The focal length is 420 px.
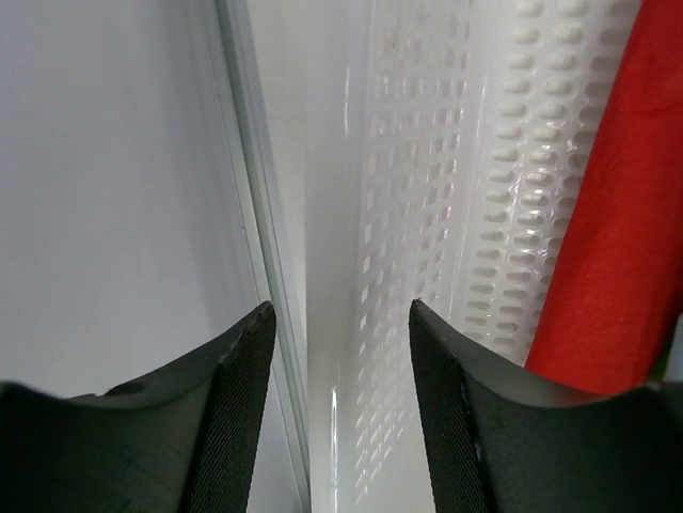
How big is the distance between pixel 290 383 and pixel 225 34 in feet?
0.752

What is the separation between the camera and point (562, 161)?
178 millimetres

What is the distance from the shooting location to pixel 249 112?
0.233 meters

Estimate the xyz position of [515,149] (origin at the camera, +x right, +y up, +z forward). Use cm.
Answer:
(7.9, 4.9, 18.2)

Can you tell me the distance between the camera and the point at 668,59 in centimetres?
14.1

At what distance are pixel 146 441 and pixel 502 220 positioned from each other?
0.182 m

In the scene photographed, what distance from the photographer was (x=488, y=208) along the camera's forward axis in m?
0.197

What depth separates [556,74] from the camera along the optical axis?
6.51 inches

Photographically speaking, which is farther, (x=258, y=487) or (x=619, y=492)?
(x=258, y=487)

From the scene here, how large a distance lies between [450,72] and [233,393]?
5.60 inches

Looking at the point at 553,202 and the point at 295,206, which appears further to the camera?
the point at 295,206

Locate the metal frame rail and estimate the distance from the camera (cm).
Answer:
[252,214], 25.8 cm

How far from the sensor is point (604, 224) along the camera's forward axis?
0.541ft

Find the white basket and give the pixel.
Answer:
(427, 214)

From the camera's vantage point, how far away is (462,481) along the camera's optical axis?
8.3 cm

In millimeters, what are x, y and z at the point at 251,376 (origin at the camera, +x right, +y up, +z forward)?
(-24, -32, 111)

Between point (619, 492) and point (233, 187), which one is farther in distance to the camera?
point (233, 187)

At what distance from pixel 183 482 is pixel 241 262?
0.211 metres

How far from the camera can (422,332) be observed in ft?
0.408
